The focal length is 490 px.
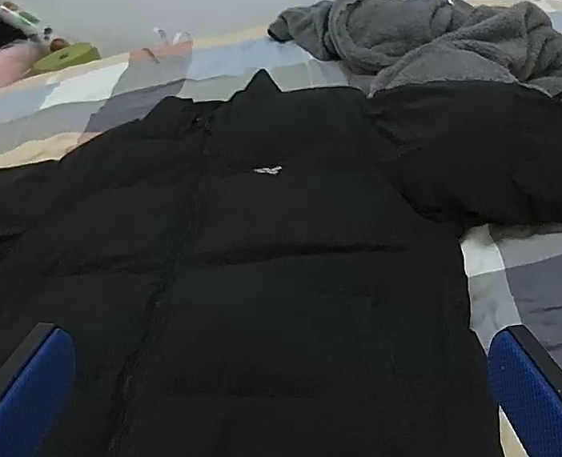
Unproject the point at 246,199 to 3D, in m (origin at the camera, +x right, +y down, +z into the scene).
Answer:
(-0.040, -0.033, 0.560)

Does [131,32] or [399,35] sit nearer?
[399,35]

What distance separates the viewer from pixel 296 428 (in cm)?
33.4

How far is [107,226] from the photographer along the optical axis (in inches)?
22.47

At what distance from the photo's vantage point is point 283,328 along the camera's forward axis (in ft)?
1.35

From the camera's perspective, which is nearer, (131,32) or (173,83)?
(173,83)

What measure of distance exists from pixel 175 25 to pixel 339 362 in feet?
6.36

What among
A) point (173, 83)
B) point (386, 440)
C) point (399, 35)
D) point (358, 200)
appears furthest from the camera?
point (173, 83)

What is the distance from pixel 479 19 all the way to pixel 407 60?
0.17 meters

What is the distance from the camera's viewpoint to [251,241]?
500 millimetres

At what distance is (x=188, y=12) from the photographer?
193.6 cm

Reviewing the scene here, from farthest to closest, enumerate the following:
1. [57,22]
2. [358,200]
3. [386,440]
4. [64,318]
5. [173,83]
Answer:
[57,22]
[173,83]
[358,200]
[64,318]
[386,440]

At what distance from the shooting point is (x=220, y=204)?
0.57 meters

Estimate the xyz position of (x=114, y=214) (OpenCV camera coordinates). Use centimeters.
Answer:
(-20.7, -1.5, 58.8)

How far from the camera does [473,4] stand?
96.4cm

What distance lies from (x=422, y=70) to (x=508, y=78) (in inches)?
4.80

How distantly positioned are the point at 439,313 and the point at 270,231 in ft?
0.63

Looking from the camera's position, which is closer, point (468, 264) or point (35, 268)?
point (468, 264)

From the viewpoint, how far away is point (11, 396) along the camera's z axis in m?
0.08

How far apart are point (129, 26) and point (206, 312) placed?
190.0cm

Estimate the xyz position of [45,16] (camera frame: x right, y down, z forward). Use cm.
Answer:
(-107.5, -94.2, 189.9)

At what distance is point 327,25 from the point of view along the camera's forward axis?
0.84m

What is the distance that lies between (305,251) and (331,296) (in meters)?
0.06
